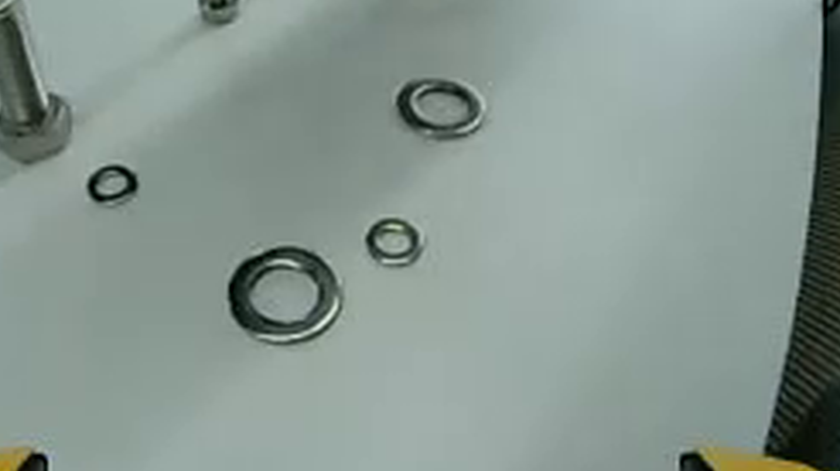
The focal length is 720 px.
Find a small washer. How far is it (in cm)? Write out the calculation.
Pixel: (271, 329)
Opposite edges: (230, 295), (339, 295)
Size in pixels = 339 - 230 = 109 px
True size: about 3.5 cm
Distance = focal length * true size / size in pixels = 720 * 3.5 / 109 = 23.1 cm
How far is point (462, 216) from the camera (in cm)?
25.5
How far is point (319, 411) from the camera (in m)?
0.198
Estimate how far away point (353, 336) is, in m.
0.217
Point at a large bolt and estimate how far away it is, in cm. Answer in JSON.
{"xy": [35, 117], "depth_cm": 26.0}
